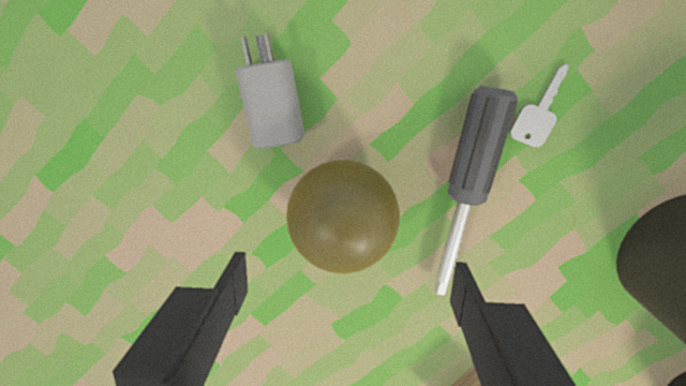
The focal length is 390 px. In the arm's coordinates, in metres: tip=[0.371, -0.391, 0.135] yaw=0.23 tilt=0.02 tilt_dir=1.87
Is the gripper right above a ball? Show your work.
Ball: pixel (343, 217)
Spot straight below the gripper: (351, 233)
Offset right in the picture ≈ -0.004 m
Offset up in the picture ≈ 0.007 m
Picture right, in the arm's axes = (cos(yaw), sin(yaw)) = (cos(0.23), sin(0.23)) = (0.974, 0.228)
Picture up, in the arm's axes = (-sin(yaw), cos(yaw)) = (-0.228, 0.974)
Move = offset right · picture right + offset up · picture up = -0.004 · (0.974, 0.228) + 0.007 · (-0.228, 0.974) = (-0.005, 0.006) m
Target = tip + move = (0.371, -0.391) + (-0.005, 0.006) = (0.366, -0.385) m
Length of the move = √((-0.005)² + 0.006²) = 0.008 m
Lined up (within 0.02 m)? 0.008 < 0.02, so yes
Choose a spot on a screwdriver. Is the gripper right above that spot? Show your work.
Screwdriver: pixel (475, 165)
Spot straight below the gripper: (351, 233)
Offset right in the picture ≈ 0.070 m
Offset up in the picture ≈ 0.027 m
Picture right, in the arm's axes = (cos(yaw), sin(yaw)) = (cos(0.23), sin(0.23)) = (0.974, 0.228)
Picture up, in the arm's axes = (-sin(yaw), cos(yaw)) = (-0.228, 0.974)
Move = offset right · picture right + offset up · picture up = 0.070 · (0.974, 0.228) + 0.027 · (-0.228, 0.974) = (0.062, 0.042) m
Target = tip + move = (0.371, -0.391) + (0.062, 0.042) = (0.433, -0.349) m
Length of the move = √(0.062² + 0.042²) = 0.075 m
Lined up (within 0.02 m)? 0.075 ≥ 0.02, so no
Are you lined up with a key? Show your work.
Key: pixel (538, 115)
Spot straight below the gripper: (351, 233)
Offset right in the picture ≈ 0.110 m
Offset up in the picture ≈ 0.054 m
Picture right, in the arm's axes = (cos(yaw), sin(yaw)) = (cos(0.23), sin(0.23)) = (0.974, 0.228)
Picture up, in the arm's axes = (-sin(yaw), cos(yaw)) = (-0.228, 0.974)
Move = offset right · picture right + offset up · picture up = 0.110 · (0.974, 0.228) + 0.054 · (-0.228, 0.974) = (0.095, 0.078) m
Target = tip + move = (0.371, -0.391) + (0.095, 0.078) = (0.466, -0.313) m
Length of the move = √(0.095² + 0.078²) = 0.123 m
Lined up (within 0.02 m)? 0.123 ≥ 0.02, so no
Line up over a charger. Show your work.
Charger: pixel (269, 98)
Spot straight below the gripper: (351, 233)
Offset right in the picture ≈ -0.048 m
Offset up in the picture ≈ 0.061 m
Picture right, in the arm's axes = (cos(yaw), sin(yaw)) = (cos(0.23), sin(0.23)) = (0.974, 0.228)
Picture up, in the arm's axes = (-sin(yaw), cos(yaw)) = (-0.228, 0.974)
Move = offset right · picture right + offset up · picture up = -0.048 · (0.974, 0.228) + 0.061 · (-0.228, 0.974) = (-0.061, 0.048) m
Target = tip + move = (0.371, -0.391) + (-0.061, 0.048) = (0.310, -0.343) m
Length of the move = √((-0.061)² + 0.048²) = 0.078 m
Already lined up (within 0.02 m)? 0.078 ≥ 0.02, so no
